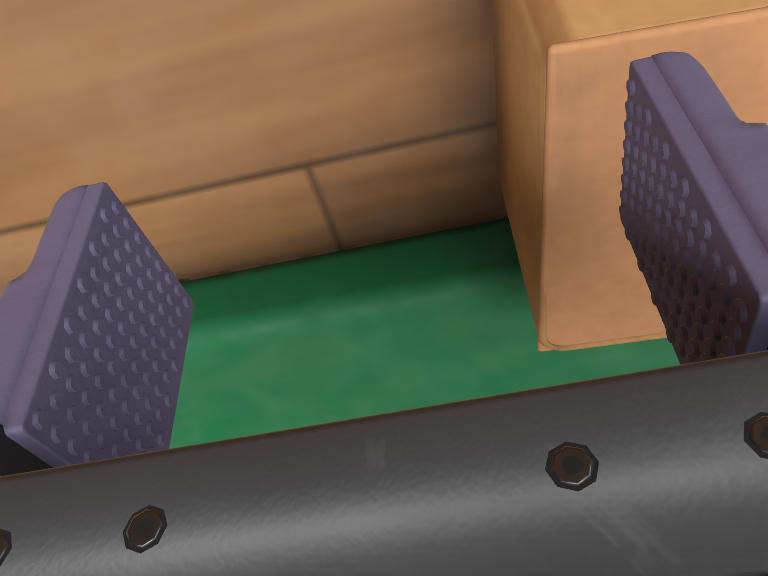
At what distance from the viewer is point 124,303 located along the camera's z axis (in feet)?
0.393

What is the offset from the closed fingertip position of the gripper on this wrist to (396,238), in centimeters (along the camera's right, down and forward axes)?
(0.7, -0.6, 18.1)

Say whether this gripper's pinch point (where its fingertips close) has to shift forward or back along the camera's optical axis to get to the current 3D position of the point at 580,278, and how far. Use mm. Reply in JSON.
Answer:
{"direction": "forward", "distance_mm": 70}

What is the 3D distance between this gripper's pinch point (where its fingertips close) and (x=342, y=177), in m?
0.155

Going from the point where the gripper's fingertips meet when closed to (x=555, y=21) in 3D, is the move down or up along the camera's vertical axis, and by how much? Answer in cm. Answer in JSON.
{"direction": "up", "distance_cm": 4.3}

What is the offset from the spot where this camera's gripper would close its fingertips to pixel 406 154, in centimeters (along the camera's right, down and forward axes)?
(1.1, -3.8, 14.4)

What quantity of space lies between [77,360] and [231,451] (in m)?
0.046

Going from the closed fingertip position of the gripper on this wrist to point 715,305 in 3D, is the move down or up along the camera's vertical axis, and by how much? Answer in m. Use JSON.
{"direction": "down", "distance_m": 0.020}

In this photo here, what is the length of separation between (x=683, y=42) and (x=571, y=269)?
74 mm

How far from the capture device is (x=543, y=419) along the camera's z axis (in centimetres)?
6.5

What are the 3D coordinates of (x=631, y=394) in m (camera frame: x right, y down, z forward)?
(0.024, 0.010, 0.064)

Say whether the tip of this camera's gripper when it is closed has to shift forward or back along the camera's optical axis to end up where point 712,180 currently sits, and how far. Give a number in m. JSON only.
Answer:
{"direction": "back", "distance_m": 0.042}

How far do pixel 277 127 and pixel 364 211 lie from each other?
5.7 centimetres

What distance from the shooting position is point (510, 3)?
18.1 centimetres

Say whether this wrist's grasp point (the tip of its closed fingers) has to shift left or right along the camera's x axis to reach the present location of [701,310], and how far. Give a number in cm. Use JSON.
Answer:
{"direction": "right", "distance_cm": 4.8}

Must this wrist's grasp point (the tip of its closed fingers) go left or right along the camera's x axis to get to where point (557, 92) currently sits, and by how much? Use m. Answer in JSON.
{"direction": "right", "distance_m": 0.040}

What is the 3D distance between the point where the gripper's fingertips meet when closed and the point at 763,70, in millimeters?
92

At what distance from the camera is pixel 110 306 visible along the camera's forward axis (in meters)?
0.116

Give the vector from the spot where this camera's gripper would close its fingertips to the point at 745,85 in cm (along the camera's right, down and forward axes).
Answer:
(8.3, -2.8, 1.9)

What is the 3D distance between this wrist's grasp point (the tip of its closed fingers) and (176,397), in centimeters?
5.7
